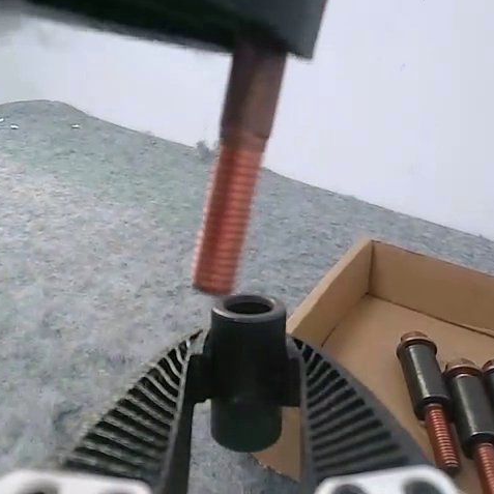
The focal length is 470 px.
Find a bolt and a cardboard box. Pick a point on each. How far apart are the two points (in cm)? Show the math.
Bolt: at (415, 351), depth ≈ 23.9 cm
Cardboard box: at (385, 291), depth ≈ 30.5 cm
Difference across the image ≈ 2.4 cm
Depth difference = 30.5 − 23.9 = 6.6 cm
Total distance = √(difference across the image² + depth difference²) = √(2.4² + 6.6²) = 7.0 cm
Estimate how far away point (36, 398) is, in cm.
20.7
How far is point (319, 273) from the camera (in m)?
0.334
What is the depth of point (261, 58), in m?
0.080
